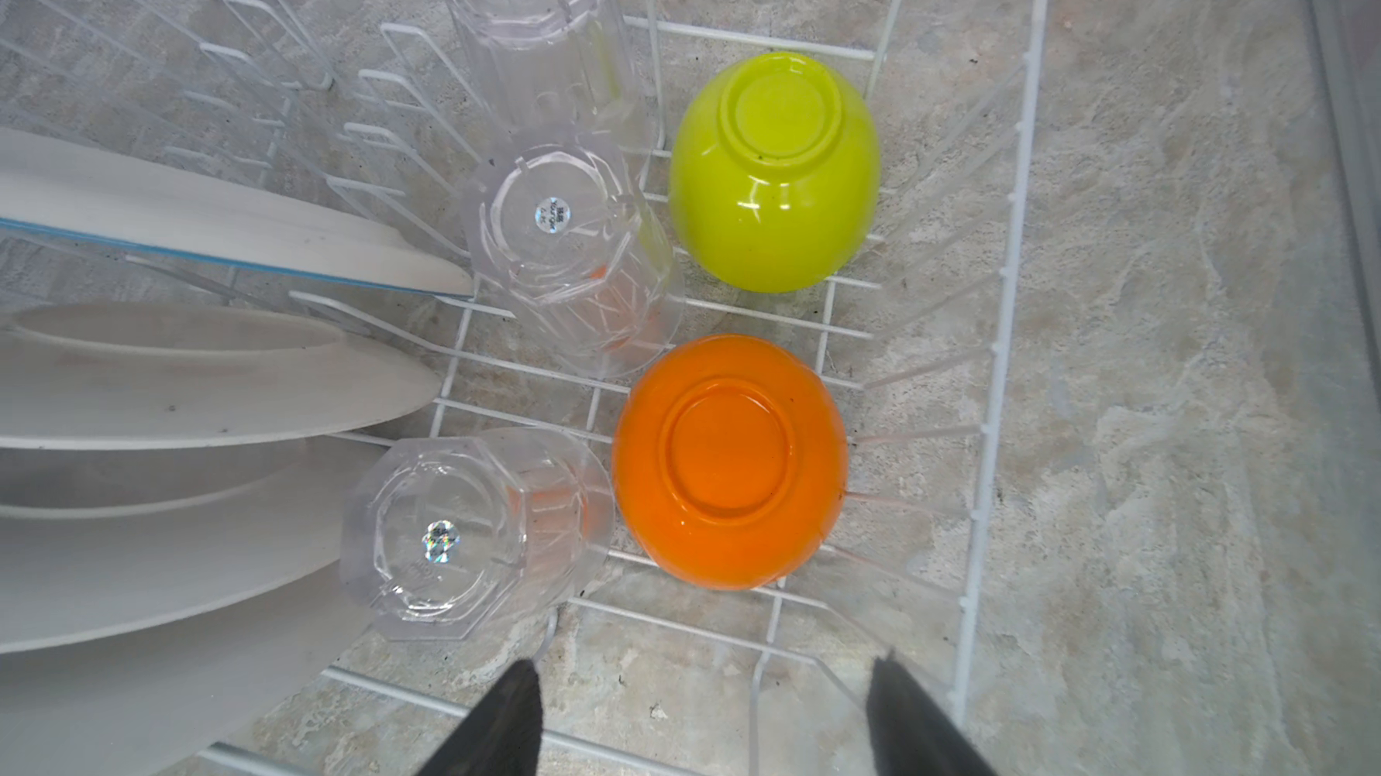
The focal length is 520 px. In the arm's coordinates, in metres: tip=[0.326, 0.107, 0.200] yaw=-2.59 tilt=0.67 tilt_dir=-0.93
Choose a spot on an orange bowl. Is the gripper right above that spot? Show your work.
Orange bowl: at (729, 458)
Spot straight below the gripper: (719, 586)
Gap right in the picture ≈ 0.005 m
Gap up in the picture ≈ 0.048 m
Picture right, in the arm's axes = (cos(yaw), sin(yaw)) = (cos(-2.59), sin(-2.59)) = (-0.852, -0.524)
Picture up, in the arm's axes = (-sin(yaw), cos(yaw)) = (0.524, -0.852)
Move = gap right × picture right + gap up × picture up = 0.005 × (-0.852, -0.524) + 0.048 × (0.524, -0.852) = (0.021, -0.044) m
Goal = tip + move = (0.326, 0.107) + (0.021, -0.044) = (0.347, 0.063) m
Length of the move = √(0.021² + (-0.044)²) = 0.049 m
Lined up (within 0.02 m)? 0.049 ≥ 0.02, so no
